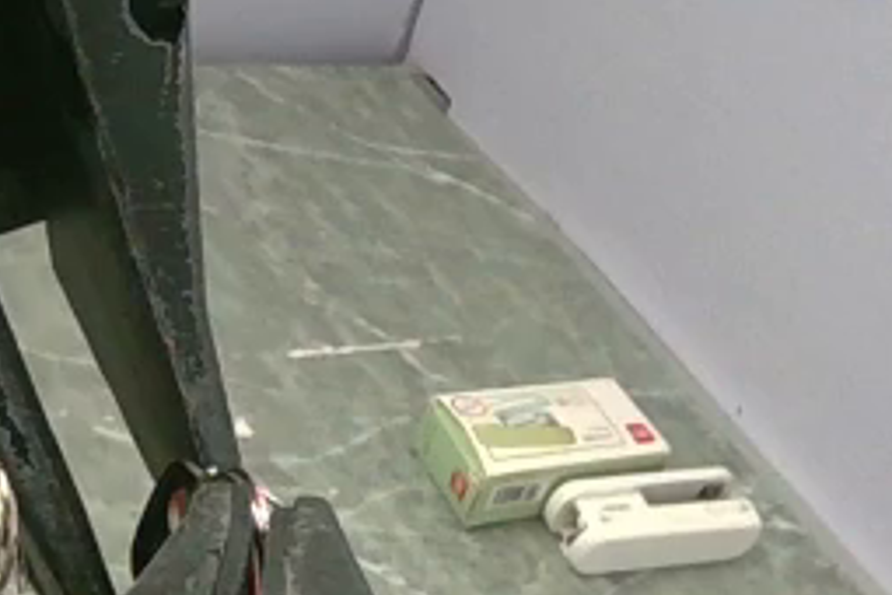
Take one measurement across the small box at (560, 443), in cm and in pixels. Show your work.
Physical size: about 11.7 cm
Opposite edges: (423, 467), (655, 428)
Size in the image = sqrt((655 - 423)^2 + (467 - 428)^2) = 235 px
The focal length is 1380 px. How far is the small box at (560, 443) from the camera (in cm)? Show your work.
Distance = focal length * physical size / size in the image = 1380 * 11.7 / 235 = 68.7 cm
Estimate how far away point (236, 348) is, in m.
0.691
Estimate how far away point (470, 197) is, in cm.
86.6
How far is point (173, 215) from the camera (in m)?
0.183
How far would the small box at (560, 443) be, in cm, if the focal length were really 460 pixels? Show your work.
Distance = focal length * physical size / size in the image = 460 * 11.7 / 235 = 22.9 cm
